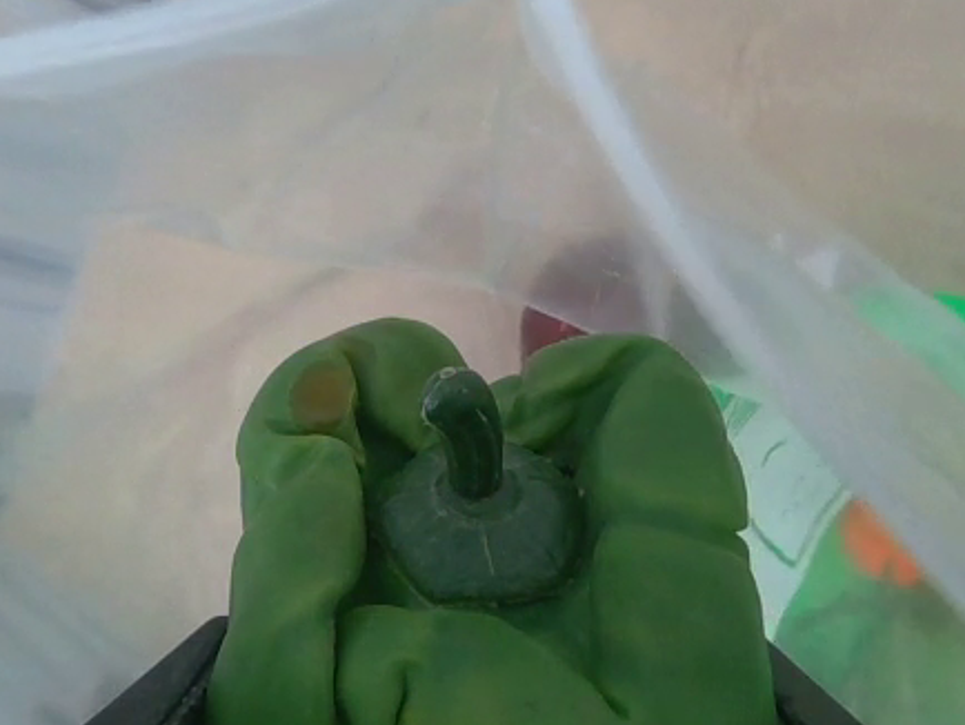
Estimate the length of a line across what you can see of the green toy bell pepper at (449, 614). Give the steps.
Real size: about 5.1 cm
Endpoints: (230, 614), (759, 614)
Size in pixels = 759 - 230 = 529 px
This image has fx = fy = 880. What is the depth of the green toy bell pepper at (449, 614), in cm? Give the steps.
Depth = focal length * real size / size in pixels = 880 * 5.1 / 529 = 8.5 cm
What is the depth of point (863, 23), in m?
0.348
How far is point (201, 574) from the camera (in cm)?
49.6
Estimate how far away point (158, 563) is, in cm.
51.3
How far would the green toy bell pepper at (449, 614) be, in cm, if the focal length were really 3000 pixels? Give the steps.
Depth = focal length * real size / size in pixels = 3000 * 5.1 / 529 = 28.9 cm
